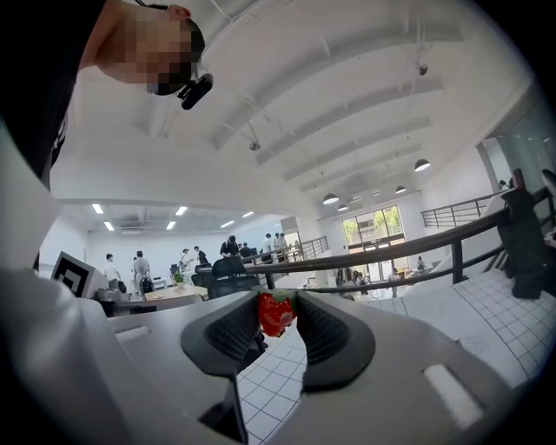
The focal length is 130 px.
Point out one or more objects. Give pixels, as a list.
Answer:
- red strawberry (276,312)

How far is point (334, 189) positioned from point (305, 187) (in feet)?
5.403

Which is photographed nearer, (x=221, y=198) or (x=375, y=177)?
(x=221, y=198)

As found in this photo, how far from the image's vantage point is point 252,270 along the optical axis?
118.7 cm

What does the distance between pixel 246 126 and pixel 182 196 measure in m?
1.888

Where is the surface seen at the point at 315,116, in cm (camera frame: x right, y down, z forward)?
(85.9, -248.1, 245.5)

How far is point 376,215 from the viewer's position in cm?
572.5

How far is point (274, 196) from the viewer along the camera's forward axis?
4276mm

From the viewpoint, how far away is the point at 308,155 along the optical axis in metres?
3.837

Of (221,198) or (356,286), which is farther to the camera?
(221,198)

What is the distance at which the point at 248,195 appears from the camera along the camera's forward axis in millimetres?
3327

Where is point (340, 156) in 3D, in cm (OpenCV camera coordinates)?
(200.7, -221.1, 375.9)

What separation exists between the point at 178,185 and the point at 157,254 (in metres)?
5.223

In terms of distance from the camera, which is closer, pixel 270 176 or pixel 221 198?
pixel 221 198

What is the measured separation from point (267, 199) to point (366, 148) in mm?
3721

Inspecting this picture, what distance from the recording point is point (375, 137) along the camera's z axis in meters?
3.057

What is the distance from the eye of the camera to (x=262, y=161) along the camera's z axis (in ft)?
11.915

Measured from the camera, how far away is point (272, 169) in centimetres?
432.8
